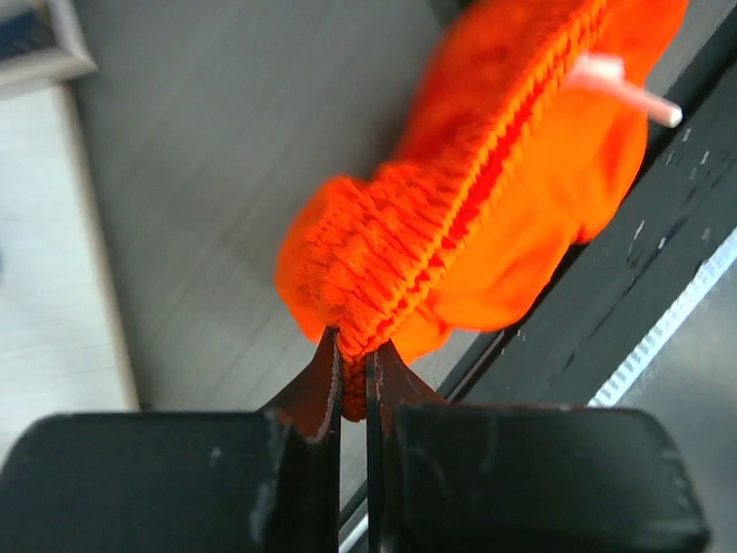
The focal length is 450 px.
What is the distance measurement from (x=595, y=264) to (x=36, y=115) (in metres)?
0.452

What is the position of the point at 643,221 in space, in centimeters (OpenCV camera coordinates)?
(25.3, -5.3, 41.5)

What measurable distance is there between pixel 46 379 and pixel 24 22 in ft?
0.746

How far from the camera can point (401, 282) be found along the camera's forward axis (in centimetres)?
13.1

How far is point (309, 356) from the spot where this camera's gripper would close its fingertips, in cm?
25.7

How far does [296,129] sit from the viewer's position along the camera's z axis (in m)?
0.370

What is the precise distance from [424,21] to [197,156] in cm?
21.6

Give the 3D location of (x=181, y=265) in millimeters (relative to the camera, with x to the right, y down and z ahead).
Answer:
(-156, -11, 373)

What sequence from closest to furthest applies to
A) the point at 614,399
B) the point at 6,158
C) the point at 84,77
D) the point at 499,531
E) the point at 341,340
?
the point at 499,531, the point at 341,340, the point at 6,158, the point at 84,77, the point at 614,399

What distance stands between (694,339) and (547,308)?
0.157 meters

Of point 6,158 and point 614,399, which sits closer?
point 6,158

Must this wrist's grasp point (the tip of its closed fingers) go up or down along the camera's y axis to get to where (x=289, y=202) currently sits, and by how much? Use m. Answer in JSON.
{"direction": "up", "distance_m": 0.082}

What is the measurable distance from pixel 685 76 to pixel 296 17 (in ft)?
1.150

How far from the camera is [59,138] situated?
29.3 centimetres

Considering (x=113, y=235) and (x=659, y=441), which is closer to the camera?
(x=659, y=441)

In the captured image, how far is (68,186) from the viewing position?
298 mm

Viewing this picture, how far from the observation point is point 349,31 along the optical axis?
364mm

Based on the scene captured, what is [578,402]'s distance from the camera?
1.404 feet

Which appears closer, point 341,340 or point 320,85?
point 341,340

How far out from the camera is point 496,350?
0.420m

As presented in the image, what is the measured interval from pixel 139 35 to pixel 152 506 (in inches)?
16.19

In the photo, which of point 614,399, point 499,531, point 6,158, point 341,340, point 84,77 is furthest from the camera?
point 614,399

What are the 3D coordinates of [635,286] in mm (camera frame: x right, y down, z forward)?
(249, 7, 420)

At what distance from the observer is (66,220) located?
300 mm

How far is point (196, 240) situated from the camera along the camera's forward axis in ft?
1.221

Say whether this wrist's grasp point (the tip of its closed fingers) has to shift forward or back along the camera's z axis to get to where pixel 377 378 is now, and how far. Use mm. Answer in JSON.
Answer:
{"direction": "back", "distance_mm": 50}

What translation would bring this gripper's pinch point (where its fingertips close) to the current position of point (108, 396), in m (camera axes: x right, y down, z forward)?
(-0.183, 0.066, 0.171)
